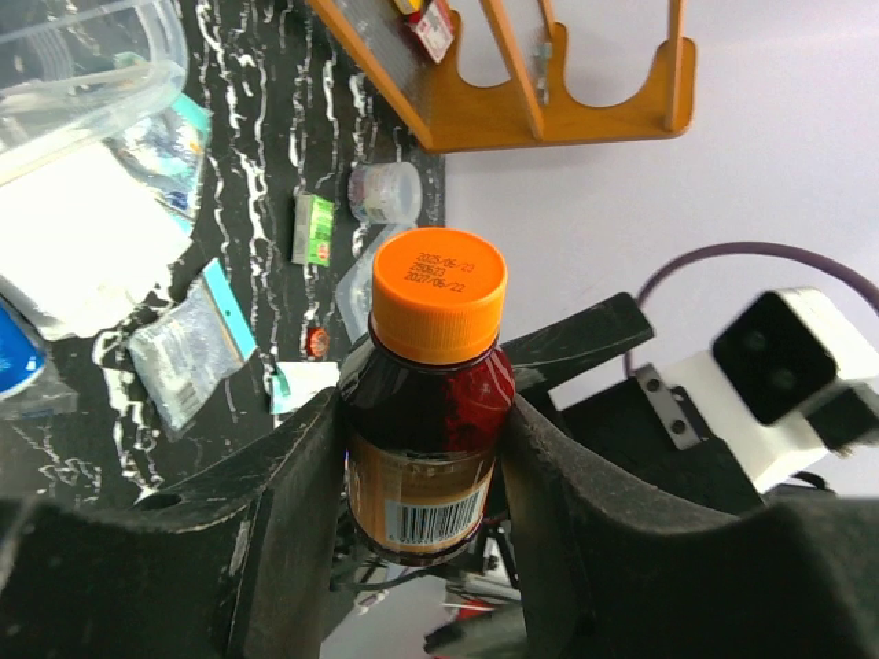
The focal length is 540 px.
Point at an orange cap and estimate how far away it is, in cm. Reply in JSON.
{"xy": [437, 278], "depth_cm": 10.9}
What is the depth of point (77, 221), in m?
0.269
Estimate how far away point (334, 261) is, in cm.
51.7
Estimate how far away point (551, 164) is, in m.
0.744
